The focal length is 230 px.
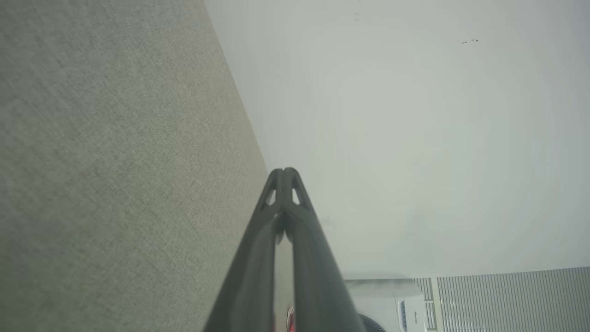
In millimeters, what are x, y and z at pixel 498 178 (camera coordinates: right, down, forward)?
(725, 74, 776)

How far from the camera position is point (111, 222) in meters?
0.146

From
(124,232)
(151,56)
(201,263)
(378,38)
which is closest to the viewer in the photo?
(124,232)

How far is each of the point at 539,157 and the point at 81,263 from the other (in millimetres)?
1081

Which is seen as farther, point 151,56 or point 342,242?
point 342,242

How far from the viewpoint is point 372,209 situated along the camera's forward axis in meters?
0.890

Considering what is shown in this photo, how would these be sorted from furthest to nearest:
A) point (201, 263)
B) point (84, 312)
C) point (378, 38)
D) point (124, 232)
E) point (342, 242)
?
point (342, 242), point (378, 38), point (201, 263), point (124, 232), point (84, 312)

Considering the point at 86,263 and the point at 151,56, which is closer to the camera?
the point at 86,263

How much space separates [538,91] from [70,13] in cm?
93.9

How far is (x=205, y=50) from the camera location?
0.297 m

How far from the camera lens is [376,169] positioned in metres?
0.770

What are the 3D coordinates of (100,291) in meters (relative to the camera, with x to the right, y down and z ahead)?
(-0.122, 0.085, 0.135)

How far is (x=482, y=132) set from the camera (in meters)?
0.671

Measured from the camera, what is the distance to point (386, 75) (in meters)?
0.581

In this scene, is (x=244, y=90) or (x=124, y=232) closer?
(x=124, y=232)

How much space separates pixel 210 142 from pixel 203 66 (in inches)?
3.95

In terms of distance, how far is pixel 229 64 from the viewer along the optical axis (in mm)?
572

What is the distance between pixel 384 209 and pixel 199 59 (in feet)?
2.764

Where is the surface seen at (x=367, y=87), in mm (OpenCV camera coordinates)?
(196, -188, 602)

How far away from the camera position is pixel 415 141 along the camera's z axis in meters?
0.698

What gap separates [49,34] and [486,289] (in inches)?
64.41

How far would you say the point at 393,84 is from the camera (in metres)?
0.596

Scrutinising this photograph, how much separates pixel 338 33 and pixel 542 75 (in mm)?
571
